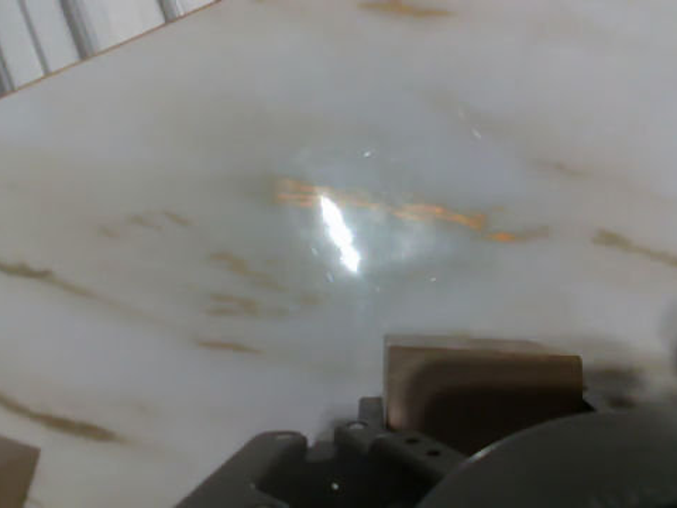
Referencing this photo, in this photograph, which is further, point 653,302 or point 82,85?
point 82,85

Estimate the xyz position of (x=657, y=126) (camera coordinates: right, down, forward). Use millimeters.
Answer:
(144, -57, 282)

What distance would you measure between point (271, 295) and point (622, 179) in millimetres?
167

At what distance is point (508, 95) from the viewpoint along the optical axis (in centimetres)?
29.0

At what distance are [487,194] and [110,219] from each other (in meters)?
0.175

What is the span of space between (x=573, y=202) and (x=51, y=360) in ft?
0.820

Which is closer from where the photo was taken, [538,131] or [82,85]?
[538,131]

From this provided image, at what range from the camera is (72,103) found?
0.309 metres

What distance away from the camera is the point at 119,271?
0.990 ft

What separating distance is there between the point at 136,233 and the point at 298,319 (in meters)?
0.086

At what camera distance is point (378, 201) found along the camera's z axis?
0.959ft

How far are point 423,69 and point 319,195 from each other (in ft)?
0.248

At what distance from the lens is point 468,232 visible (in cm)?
28.8

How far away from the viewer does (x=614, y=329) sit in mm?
279

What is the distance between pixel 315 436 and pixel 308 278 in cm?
7.0

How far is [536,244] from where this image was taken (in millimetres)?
285

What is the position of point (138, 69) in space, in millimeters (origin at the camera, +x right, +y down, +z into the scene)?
(-94, -87, 307)

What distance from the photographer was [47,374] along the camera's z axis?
302mm

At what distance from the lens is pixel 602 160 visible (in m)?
0.284

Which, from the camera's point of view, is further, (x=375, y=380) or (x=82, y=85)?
(x=82, y=85)

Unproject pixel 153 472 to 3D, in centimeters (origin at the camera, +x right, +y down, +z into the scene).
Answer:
(-8.4, 9.9, 29.4)
